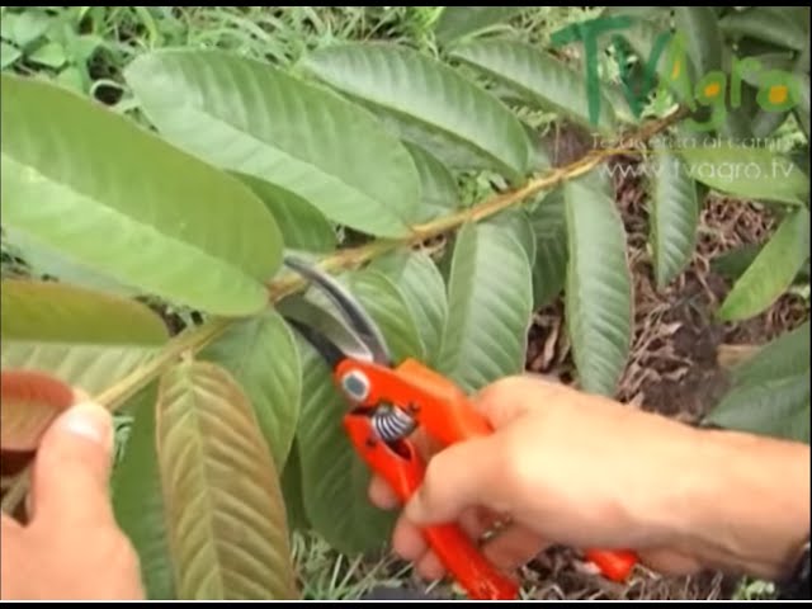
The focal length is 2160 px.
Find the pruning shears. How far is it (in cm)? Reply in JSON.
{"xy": [400, 419], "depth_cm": 103.7}
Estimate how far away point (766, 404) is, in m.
1.095
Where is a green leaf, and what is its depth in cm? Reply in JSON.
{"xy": [282, 136], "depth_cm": 104.9}
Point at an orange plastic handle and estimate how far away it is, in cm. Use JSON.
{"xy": [452, 423], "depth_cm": 101.9}
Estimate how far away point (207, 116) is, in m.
1.039
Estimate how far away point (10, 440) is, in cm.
94.9
